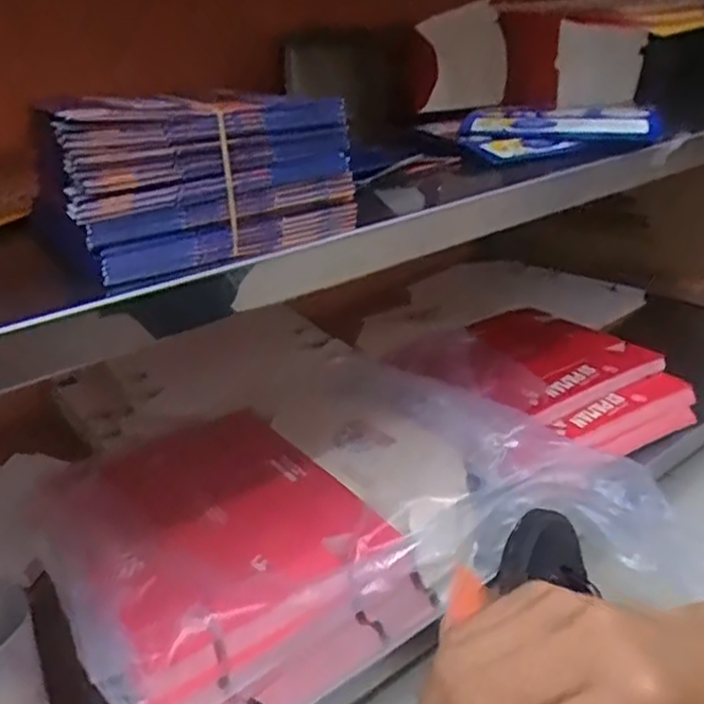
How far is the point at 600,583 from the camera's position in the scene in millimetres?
692

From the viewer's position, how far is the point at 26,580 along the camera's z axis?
0.68 meters

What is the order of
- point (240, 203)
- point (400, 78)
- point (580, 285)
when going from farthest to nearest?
1. point (580, 285)
2. point (400, 78)
3. point (240, 203)

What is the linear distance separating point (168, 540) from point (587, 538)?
1.268 feet

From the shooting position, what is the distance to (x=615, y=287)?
4.632 ft

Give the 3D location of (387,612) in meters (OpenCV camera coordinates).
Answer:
(0.030, 0.218, 0.604)

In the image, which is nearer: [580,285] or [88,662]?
[88,662]

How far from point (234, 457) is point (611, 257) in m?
0.88

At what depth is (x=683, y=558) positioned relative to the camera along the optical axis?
0.67 metres

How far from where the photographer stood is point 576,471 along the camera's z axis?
26.48 inches

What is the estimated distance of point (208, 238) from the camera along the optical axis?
0.41 meters

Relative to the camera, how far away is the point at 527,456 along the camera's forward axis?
2.305ft

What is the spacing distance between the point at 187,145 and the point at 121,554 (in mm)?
369

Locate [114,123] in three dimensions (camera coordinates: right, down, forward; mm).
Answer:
(-124, -119, 375)

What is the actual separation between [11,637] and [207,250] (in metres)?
0.30

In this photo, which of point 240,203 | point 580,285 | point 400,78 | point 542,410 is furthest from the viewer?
point 580,285

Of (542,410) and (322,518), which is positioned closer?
(322,518)

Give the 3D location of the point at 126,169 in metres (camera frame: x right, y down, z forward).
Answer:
(-0.119, -0.097, 0.381)

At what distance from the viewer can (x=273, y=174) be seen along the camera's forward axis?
1.351 feet

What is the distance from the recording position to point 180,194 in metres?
0.39

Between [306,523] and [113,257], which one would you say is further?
[306,523]

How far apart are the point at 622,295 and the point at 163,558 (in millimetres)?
1124

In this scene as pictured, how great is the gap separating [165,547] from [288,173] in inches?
13.88
